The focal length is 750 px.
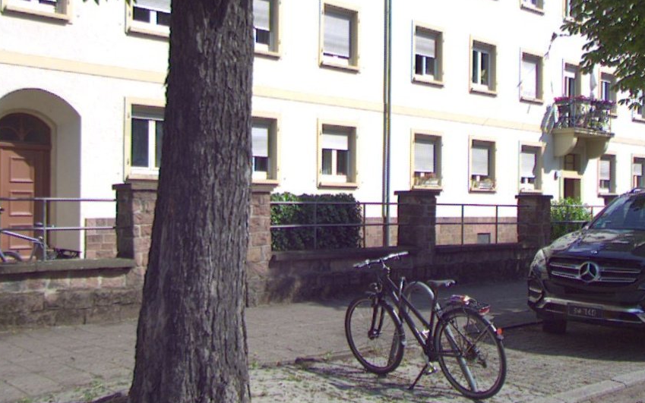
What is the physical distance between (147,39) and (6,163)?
12.6ft

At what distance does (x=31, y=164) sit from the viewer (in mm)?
14895

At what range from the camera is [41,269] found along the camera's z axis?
27.0 feet

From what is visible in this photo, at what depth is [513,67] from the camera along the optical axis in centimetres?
2502

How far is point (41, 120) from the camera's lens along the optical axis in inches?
592

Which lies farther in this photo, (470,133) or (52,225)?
(470,133)

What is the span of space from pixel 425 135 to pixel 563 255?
14.0 metres

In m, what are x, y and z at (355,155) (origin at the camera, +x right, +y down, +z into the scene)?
(0.87, -1.19, 20.14)

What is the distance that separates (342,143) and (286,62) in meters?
2.72

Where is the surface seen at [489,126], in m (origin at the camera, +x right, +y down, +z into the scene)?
(5.26, -2.29, 24.14)

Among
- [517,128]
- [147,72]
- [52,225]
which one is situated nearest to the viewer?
[52,225]

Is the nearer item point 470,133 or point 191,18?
point 191,18

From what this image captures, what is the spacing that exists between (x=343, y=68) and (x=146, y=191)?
21.8 ft

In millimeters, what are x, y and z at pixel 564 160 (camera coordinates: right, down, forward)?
(8562, -1397, 27189)

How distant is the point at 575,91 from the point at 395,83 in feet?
33.3

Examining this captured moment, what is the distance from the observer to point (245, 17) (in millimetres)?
4620

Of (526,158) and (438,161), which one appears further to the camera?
(526,158)

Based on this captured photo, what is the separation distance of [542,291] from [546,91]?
19.0m

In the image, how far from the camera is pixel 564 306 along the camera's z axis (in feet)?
27.3

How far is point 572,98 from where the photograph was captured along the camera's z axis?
2619 cm

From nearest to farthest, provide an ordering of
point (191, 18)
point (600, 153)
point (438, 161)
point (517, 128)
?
point (191, 18) < point (438, 161) < point (517, 128) < point (600, 153)

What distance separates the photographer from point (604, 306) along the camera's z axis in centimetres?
805

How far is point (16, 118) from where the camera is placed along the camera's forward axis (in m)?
14.7
